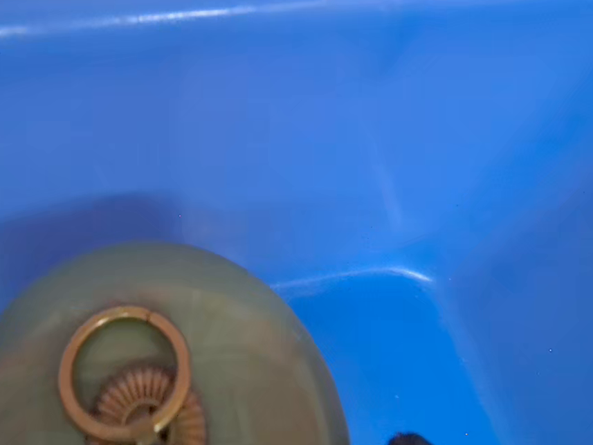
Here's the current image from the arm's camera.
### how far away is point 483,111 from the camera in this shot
Relative to the camera, point 483,111 sits at a depth of 15.4 cm.

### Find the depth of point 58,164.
Point 58,164 lies at roughly 10.2 cm from the camera.

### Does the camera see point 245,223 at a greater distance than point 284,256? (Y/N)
N

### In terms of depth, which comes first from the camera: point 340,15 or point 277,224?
Of the two, point 340,15 and point 277,224, the one nearest the camera is point 340,15.

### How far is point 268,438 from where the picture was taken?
The range from the camera to point 268,438 is 8.8 cm.

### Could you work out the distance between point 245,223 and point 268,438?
Measured point to point, point 245,223 and point 268,438 are 7.9 cm apart.

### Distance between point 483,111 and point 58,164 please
Between point 483,111 and point 58,164, the distance is 12.1 cm.

